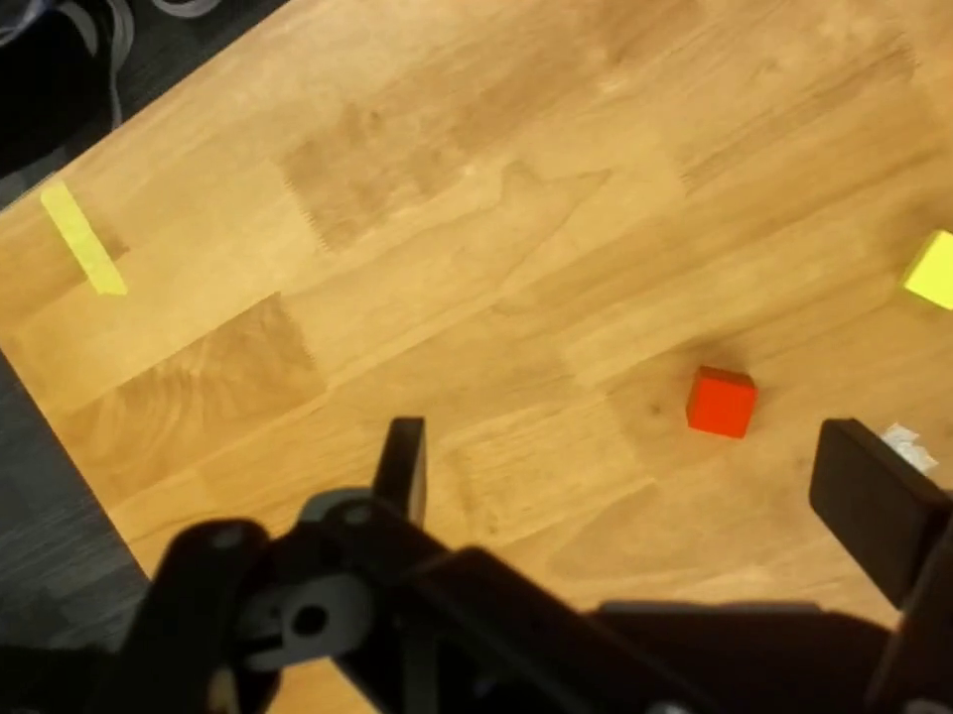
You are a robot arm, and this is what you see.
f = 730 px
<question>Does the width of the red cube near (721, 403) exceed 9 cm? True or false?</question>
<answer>False</answer>
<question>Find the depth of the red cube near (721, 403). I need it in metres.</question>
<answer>0.423</answer>
